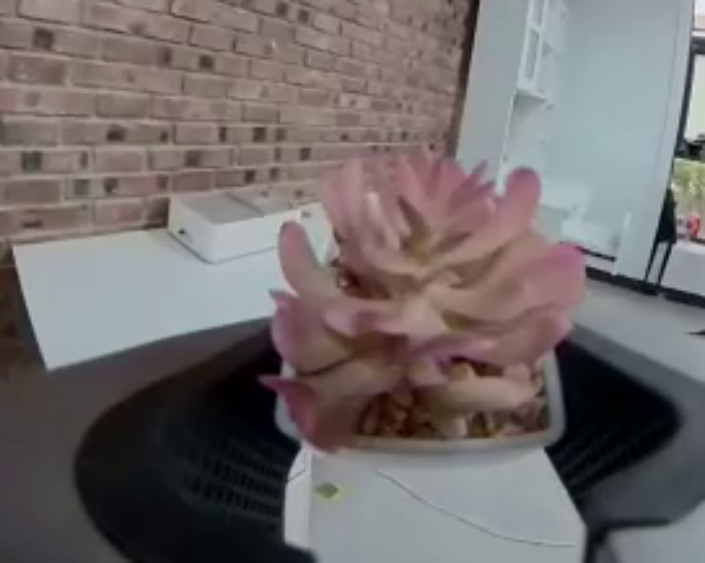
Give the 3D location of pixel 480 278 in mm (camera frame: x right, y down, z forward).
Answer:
(26, 0, 78)

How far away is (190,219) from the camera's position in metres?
0.837

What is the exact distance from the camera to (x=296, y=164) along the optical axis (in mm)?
1176

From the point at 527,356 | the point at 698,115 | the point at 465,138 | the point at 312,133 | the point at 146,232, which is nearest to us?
the point at 527,356

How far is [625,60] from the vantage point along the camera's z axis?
2.022 m

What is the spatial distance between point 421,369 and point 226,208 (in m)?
0.883

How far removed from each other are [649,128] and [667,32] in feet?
2.423

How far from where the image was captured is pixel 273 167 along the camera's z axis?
1111 mm

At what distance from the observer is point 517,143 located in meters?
2.134

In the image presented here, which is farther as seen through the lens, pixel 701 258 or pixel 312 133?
pixel 701 258

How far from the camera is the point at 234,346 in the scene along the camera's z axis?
0.089 meters

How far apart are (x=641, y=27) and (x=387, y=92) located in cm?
222.5

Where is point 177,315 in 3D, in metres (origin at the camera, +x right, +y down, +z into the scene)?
(-0.286, 0.066, 0.666)

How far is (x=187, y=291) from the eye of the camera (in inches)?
28.71

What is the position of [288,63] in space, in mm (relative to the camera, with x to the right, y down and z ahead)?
(-198, -588, 978)

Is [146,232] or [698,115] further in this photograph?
[698,115]

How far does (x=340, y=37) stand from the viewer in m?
1.062

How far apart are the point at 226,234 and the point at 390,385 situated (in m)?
0.797

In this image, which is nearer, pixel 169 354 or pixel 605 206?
pixel 169 354

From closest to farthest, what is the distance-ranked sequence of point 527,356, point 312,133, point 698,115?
point 527,356, point 312,133, point 698,115

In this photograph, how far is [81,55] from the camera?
2.045 ft

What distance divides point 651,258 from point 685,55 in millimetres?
1509

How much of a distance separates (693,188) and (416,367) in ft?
11.166
